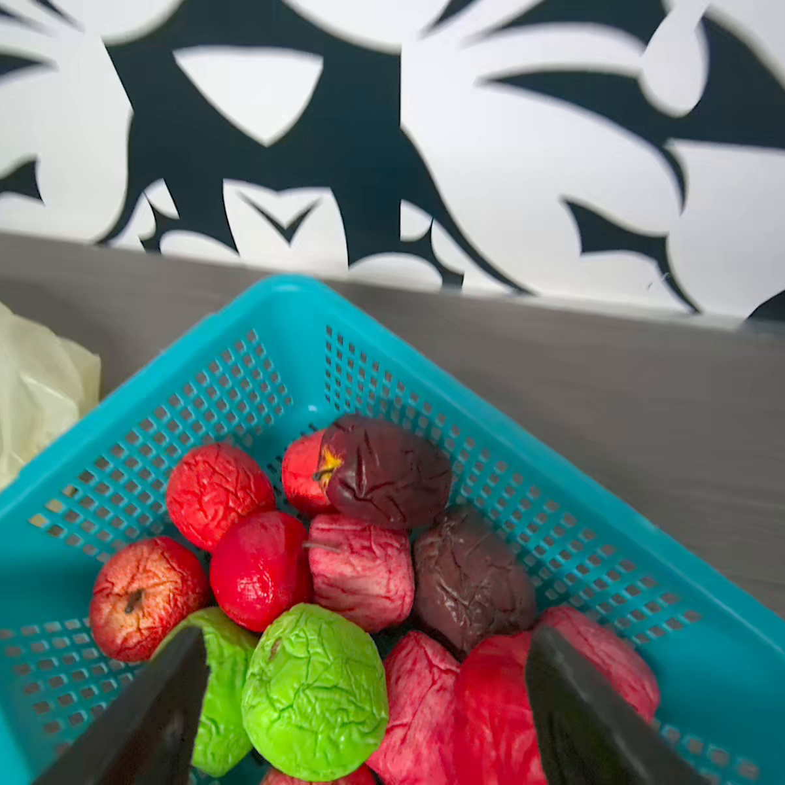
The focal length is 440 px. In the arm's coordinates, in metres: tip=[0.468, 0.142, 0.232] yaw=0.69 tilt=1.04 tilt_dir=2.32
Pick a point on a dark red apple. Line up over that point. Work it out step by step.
Dark red apple: at (395, 471)
Spot straight below the gripper: (407, 678)
Offset right in the image ≈ -0.003 m
Offset up in the image ≈ 0.086 m
Image right, in the arm's axes = (cos(yaw), sin(yaw)) = (cos(0.69), sin(0.69)) = (0.771, 0.637)
Image up, in the arm's axes = (-sin(yaw), cos(yaw)) = (-0.637, 0.771)
Move = offset right × image right + offset up × image up = -0.003 × (0.771, 0.637) + 0.086 × (-0.637, 0.771) = (-0.057, 0.064) m
New position = tip + move = (0.468, 0.142) + (-0.057, 0.064) = (0.411, 0.206) m
Length of the move = √((-0.057)² + 0.064²) = 0.086 m
Lined up before moving (within 0.02 m)? 0.086 ≥ 0.02, so no
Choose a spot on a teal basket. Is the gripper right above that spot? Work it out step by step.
Teal basket: at (210, 401)
Spot straight below the gripper: (407, 678)
Offset right in the image ≈ -0.128 m
Offset up in the image ≈ 0.147 m
Image right, in the arm's axes = (cos(yaw), sin(yaw)) = (cos(0.69), sin(0.69)) = (0.771, 0.637)
Image up, in the arm's axes = (-sin(yaw), cos(yaw)) = (-0.637, 0.771)
Move = offset right × image right + offset up × image up = -0.128 × (0.771, 0.637) + 0.147 × (-0.637, 0.771) = (-0.192, 0.032) m
New position = tip + move = (0.468, 0.142) + (-0.192, 0.032) = (0.276, 0.174) m
Length of the move = √((-0.192)² + 0.032²) = 0.195 m
Lined up (within 0.02 m)? 0.195 ≥ 0.02, so no
